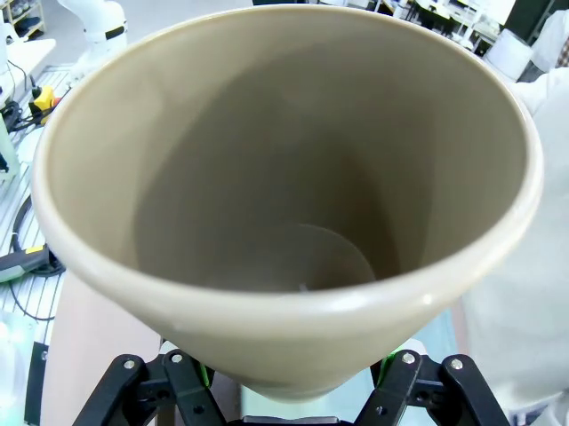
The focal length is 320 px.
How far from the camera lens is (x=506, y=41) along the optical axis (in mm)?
2034

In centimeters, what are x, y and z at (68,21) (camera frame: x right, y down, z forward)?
(-227.7, -205.5, 229.0)

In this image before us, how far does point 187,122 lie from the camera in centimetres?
10.6

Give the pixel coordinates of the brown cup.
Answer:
[293, 196]

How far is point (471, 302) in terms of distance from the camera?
1.440ft

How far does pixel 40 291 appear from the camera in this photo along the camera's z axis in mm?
466

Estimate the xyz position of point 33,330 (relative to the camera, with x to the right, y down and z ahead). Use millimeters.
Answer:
(-455, 196, 420)

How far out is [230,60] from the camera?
10.2cm

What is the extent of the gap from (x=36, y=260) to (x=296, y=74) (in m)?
0.59

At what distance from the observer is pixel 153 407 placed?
3.41 inches

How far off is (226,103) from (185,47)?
1.05 inches

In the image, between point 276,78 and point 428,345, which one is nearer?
point 276,78

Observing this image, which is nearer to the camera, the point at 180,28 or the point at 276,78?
the point at 180,28

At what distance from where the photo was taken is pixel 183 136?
0.11 metres

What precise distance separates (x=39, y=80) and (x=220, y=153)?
3.578 ft

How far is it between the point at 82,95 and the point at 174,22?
123.37 inches

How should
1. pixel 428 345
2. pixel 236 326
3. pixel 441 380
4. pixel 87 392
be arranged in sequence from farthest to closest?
1. pixel 428 345
2. pixel 87 392
3. pixel 441 380
4. pixel 236 326

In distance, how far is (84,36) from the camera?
213.7 cm
